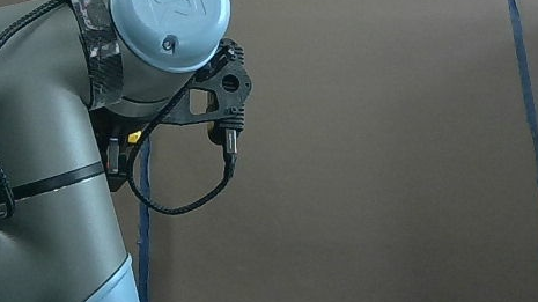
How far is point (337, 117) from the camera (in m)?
0.833
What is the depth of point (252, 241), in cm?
79.0
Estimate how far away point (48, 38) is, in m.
0.489
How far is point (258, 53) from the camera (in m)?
0.857
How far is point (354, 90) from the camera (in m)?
0.846
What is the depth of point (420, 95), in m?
0.844
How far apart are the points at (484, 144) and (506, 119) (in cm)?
3.5
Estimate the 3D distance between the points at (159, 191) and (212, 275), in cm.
9.5
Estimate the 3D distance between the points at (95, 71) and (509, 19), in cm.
55.6
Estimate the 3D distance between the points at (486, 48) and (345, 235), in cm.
25.7
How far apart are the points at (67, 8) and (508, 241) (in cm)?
53.3
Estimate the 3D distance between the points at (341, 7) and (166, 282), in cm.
34.7
